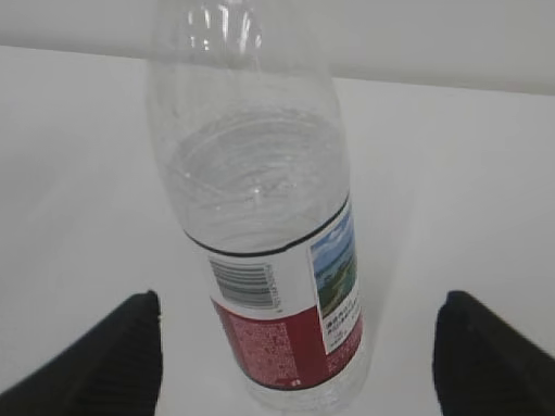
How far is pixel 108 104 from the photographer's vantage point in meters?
0.500

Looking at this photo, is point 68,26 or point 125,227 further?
point 68,26

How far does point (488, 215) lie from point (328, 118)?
0.506ft

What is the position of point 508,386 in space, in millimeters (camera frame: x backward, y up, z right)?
(-82, -28, 36)

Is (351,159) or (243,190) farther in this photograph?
(351,159)

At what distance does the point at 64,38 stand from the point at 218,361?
1.495ft

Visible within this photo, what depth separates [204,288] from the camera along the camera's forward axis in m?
0.325

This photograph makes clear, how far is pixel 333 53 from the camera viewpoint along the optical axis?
477 millimetres

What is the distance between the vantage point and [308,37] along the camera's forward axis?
1.548 feet

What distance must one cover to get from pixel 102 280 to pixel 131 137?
6.09 inches

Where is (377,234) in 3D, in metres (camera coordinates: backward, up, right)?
(-0.336, -0.017, 0.064)

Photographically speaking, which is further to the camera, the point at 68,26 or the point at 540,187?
the point at 68,26

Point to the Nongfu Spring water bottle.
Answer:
(265, 221)

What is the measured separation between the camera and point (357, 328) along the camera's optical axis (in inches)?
9.24

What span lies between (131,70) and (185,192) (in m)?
0.418

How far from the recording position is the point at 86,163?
1.437 ft

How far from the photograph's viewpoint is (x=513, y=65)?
42.2cm

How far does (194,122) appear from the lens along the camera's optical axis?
17.1cm
